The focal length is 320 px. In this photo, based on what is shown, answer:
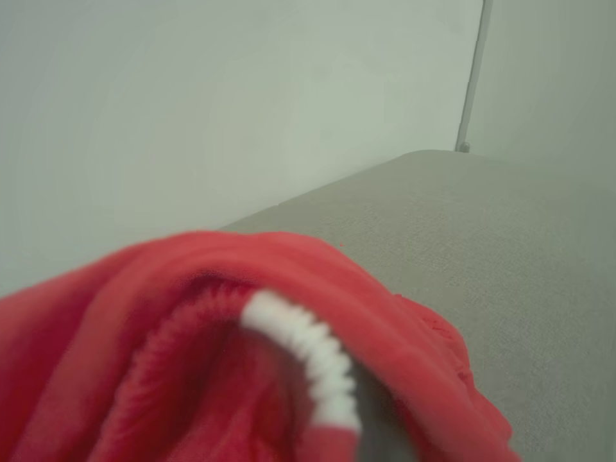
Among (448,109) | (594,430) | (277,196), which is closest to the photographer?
(594,430)

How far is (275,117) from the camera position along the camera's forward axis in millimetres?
534

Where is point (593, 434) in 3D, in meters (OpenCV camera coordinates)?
(0.214, 0.152, 0.204)

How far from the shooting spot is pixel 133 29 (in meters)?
0.36

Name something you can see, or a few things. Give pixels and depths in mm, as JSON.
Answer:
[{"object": "seat", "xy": [486, 225], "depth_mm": 456}]

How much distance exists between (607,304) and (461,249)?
170 millimetres

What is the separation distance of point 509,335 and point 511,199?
0.37 m

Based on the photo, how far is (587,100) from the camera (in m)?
0.89

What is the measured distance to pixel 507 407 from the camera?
8.37 inches

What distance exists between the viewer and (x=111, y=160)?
0.40 metres

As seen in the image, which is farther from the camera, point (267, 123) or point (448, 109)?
point (448, 109)

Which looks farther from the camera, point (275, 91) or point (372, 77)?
point (372, 77)

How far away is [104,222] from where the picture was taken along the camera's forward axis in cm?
42.2

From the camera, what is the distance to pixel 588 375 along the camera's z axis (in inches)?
9.71

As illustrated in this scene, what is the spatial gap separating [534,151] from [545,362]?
1012 mm

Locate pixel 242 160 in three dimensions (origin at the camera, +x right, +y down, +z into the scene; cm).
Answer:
(-10.7, -11.6, 52.3)

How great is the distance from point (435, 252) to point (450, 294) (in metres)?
0.08

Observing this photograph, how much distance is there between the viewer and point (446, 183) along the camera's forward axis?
1.984ft
